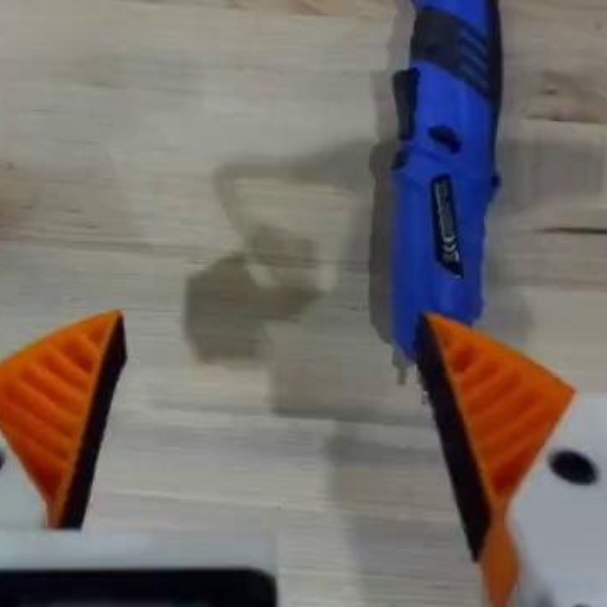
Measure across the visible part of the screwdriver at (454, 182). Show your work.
Real size: about 5.6 cm
Edge pixels: (388, 180), (498, 184)
Apparent size = sqrt((498 - 388)^2 + (184 - 180)^2) = 110 px
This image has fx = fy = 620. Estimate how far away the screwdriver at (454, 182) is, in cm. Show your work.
Distance = focal length * real size / apparent size = 620 * 5.6 / 110 = 31.6 cm
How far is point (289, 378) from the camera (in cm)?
36.6
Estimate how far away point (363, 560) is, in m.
0.38
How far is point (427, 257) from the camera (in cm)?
31.1
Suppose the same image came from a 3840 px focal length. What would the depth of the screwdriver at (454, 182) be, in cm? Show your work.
Distance = focal length * real size / apparent size = 3840 * 5.6 / 110 = 195.5 cm
